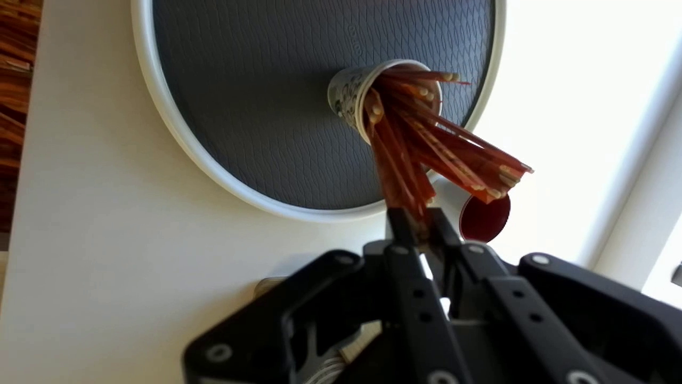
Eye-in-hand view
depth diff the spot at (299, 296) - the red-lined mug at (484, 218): -44.5 cm
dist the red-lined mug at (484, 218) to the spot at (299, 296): 49.1 cm
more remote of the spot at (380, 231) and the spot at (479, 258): the spot at (380, 231)
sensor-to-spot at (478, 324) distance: 9.6 cm
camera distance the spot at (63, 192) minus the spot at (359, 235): -17.7 cm
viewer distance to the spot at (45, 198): 39.9 cm
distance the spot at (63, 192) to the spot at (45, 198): 1.7 cm
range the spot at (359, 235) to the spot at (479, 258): 45.9 cm
